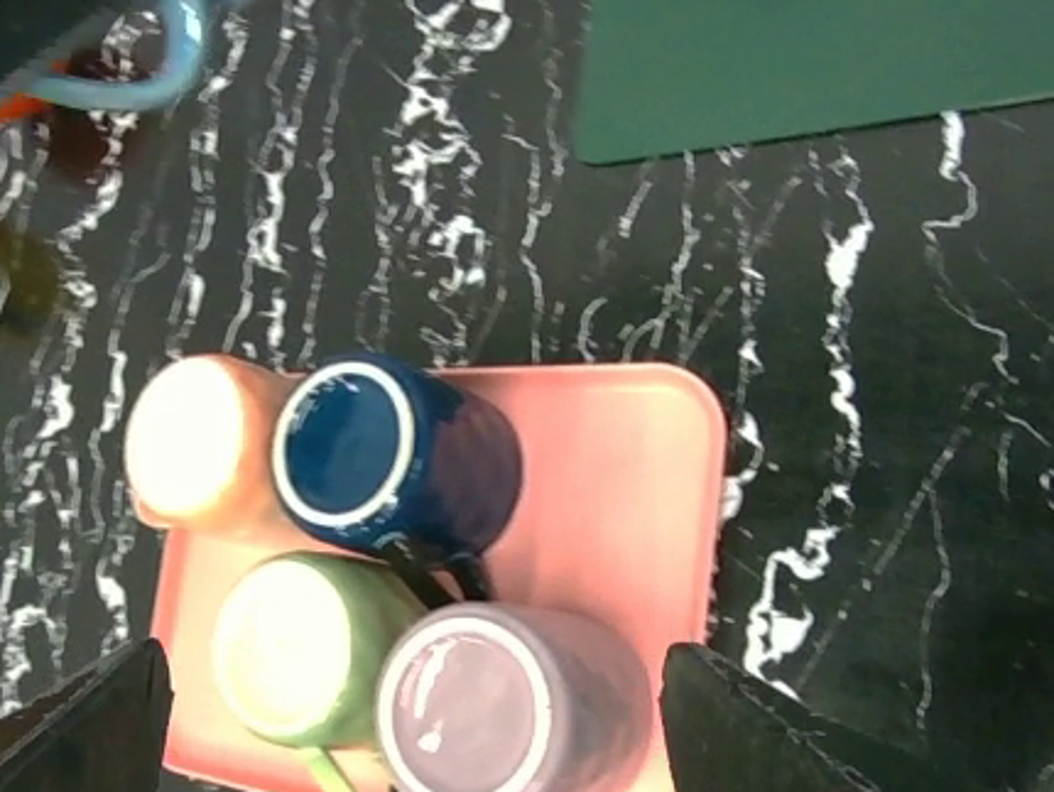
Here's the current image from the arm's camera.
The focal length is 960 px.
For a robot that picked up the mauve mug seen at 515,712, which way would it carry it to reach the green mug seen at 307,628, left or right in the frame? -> left
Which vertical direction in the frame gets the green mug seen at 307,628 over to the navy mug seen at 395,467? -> up
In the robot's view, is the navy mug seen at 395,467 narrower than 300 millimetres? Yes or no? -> Yes
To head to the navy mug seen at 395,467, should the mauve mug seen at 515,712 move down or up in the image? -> up
